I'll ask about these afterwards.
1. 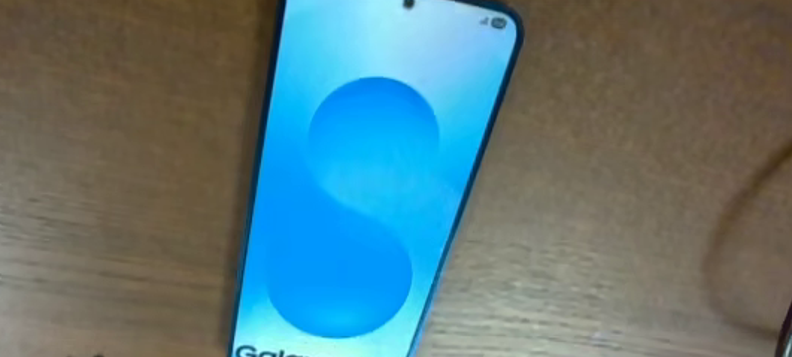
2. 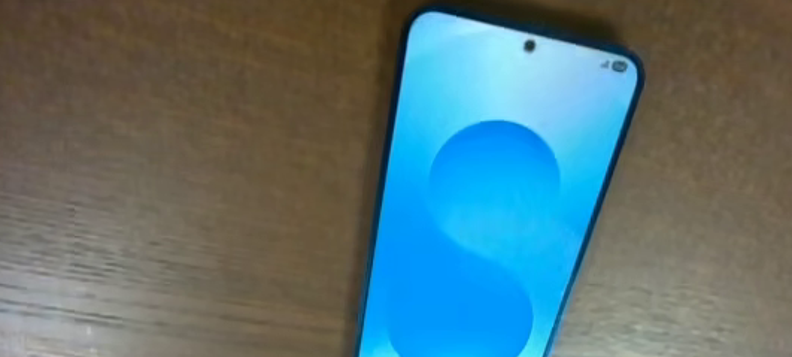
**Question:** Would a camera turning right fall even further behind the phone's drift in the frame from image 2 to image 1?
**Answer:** yes

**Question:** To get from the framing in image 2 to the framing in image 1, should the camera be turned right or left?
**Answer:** right

